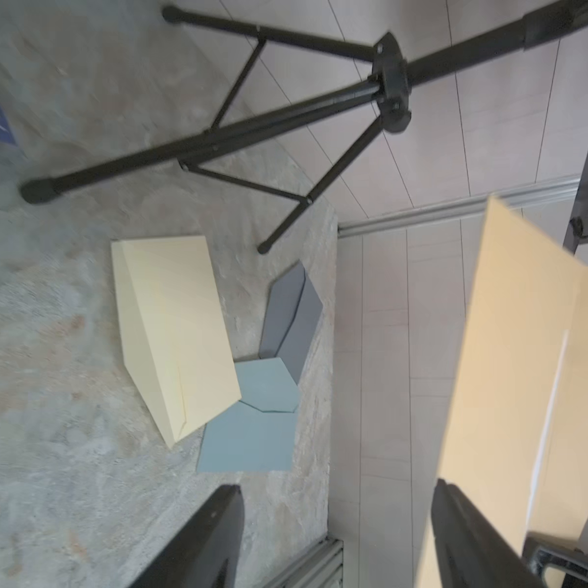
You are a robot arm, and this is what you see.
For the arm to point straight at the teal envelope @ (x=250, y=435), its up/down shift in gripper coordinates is 0.299 m down.
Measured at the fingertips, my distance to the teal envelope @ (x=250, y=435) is 0.447 m.
